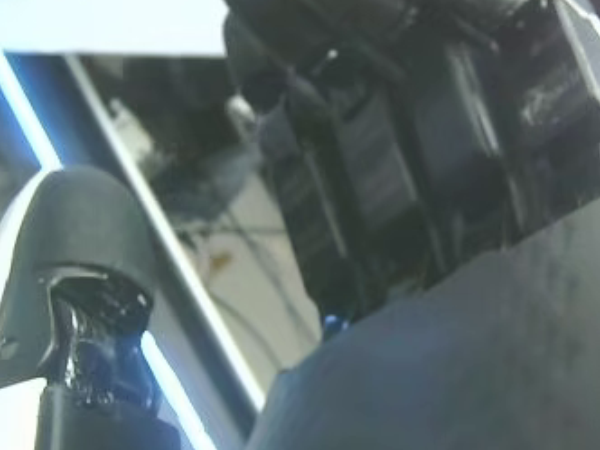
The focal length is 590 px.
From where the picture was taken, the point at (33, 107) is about 62 centimetres away.
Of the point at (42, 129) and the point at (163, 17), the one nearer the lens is the point at (163, 17).
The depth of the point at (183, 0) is 39 centimetres.
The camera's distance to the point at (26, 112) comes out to 61 centimetres.
